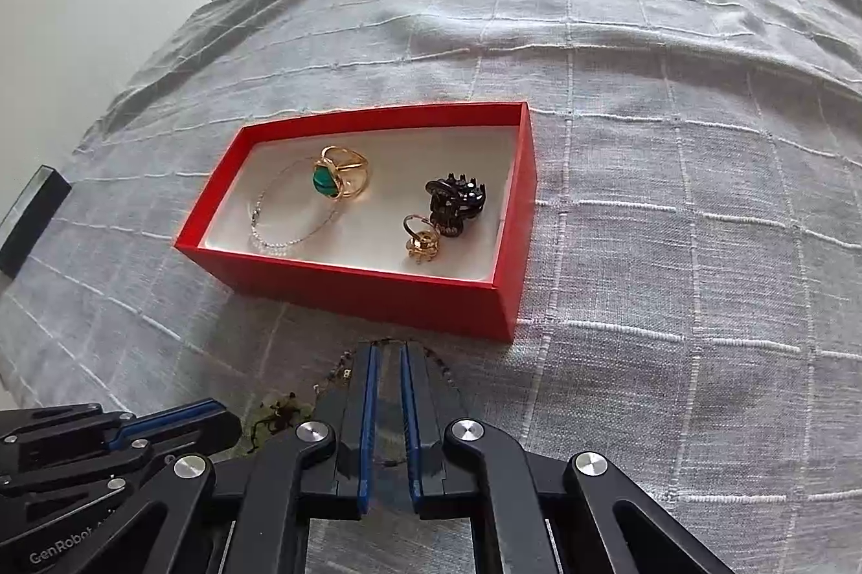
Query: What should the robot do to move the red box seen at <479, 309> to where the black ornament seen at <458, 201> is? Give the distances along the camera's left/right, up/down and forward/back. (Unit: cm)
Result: 0.6cm left / 4.1cm up / 1.3cm forward
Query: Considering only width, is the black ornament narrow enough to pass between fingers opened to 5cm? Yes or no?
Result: yes
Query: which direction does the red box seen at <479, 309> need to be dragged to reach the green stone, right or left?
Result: left
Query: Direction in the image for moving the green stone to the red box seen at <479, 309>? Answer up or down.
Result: down
